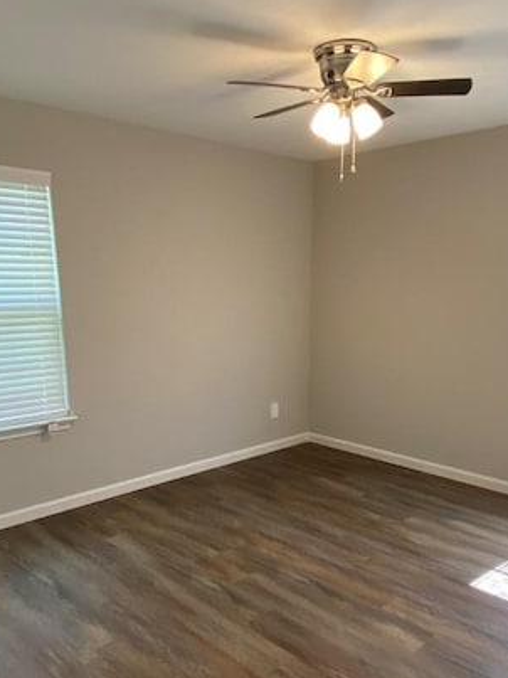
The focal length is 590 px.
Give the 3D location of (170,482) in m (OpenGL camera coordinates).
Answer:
(-0.62, -1.10, -4.33)

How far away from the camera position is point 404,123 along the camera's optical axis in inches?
153

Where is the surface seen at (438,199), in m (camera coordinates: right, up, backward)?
(1.34, 0.97, -4.32)

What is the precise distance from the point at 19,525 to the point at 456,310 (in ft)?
10.8

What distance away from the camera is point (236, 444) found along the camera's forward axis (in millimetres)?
4833

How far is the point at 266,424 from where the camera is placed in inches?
199

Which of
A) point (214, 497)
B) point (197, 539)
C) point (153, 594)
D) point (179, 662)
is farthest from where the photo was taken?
point (214, 497)

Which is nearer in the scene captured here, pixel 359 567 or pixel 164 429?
pixel 359 567

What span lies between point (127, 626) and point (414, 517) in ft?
6.42

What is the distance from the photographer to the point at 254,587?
9.11ft

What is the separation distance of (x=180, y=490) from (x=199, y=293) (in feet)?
4.77

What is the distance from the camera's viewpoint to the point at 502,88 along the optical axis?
10.5ft

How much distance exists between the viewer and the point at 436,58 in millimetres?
2758

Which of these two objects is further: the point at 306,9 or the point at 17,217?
the point at 17,217

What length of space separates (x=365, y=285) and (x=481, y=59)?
7.26ft

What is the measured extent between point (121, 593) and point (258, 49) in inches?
101

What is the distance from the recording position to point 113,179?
12.9 feet

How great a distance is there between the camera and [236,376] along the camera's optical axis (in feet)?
15.6

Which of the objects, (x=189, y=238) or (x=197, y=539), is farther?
(x=189, y=238)

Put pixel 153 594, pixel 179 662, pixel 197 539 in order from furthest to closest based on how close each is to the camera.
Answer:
pixel 197 539 → pixel 153 594 → pixel 179 662

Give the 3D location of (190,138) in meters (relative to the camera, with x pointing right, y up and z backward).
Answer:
(-0.42, 1.35, -4.32)

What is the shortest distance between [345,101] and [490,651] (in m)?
2.40

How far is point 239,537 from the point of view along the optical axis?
3.34m
